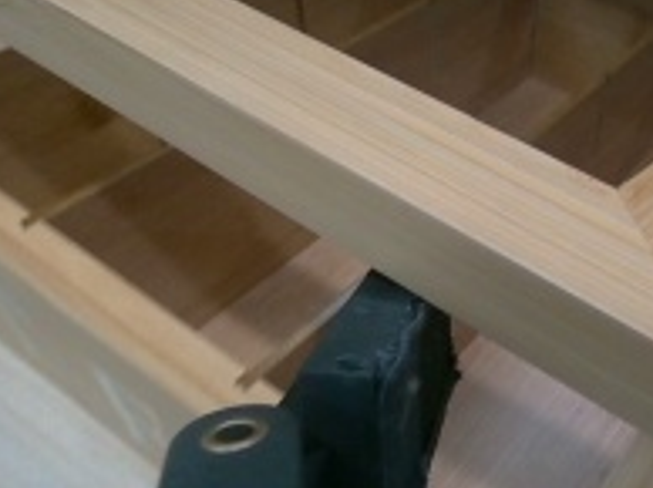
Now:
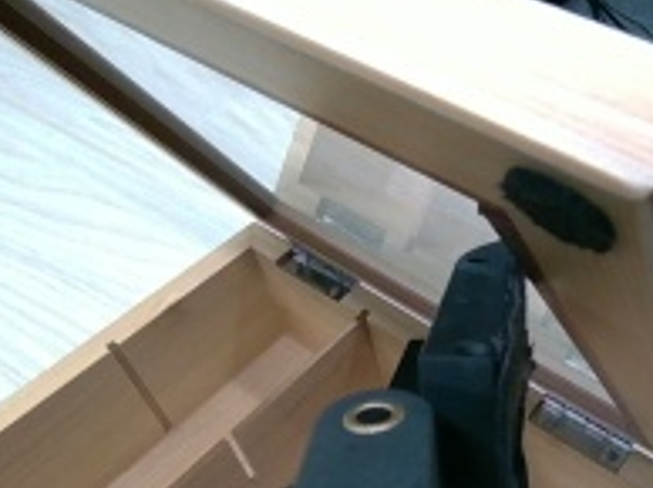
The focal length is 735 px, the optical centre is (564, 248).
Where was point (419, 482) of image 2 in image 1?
on the gripper
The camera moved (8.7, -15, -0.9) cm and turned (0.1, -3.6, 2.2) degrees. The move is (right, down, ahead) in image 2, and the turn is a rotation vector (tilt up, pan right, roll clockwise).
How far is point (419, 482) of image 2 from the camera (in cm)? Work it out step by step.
In image 1: it moves with the camera, so can't triangulate
Depth ~ 6.0 cm
